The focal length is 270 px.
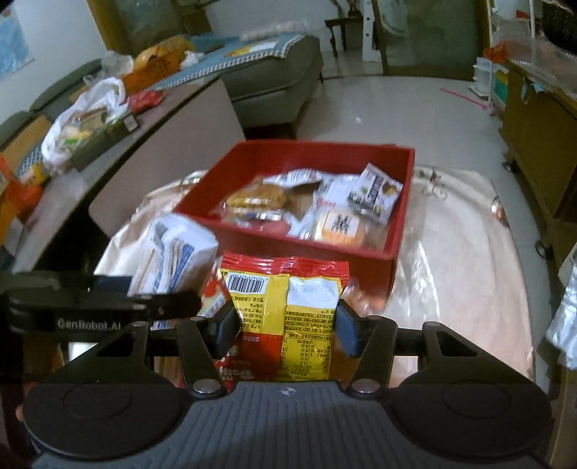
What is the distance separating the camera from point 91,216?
0.392 metres

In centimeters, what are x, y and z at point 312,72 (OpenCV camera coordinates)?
(11.6, -85.1, 112.3)

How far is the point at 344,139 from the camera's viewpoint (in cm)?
102.1

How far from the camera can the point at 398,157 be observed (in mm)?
329

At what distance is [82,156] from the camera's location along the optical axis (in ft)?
1.516

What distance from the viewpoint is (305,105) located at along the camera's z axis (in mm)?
1336

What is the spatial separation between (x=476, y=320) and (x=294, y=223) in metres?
0.253

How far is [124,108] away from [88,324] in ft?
2.603

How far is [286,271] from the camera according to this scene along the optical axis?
141 millimetres

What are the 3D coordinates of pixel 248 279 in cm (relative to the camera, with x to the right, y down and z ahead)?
(-2.1, 1.7, 13.7)

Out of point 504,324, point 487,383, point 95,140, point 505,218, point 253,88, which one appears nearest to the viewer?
point 487,383

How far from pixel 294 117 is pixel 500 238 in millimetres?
874

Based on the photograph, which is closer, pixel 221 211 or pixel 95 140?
pixel 221 211

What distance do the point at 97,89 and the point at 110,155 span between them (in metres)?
0.482

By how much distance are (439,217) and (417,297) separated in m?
0.127

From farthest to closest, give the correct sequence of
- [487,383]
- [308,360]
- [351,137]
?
[351,137] > [308,360] > [487,383]

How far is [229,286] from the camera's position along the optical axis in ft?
0.441

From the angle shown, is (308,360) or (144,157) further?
(144,157)

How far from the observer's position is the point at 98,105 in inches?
25.47

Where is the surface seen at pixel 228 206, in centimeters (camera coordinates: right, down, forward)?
(-8.3, -5.4, 36.5)

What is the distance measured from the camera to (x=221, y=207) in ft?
1.372

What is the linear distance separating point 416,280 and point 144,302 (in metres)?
0.260

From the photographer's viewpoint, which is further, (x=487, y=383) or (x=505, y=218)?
(x=505, y=218)
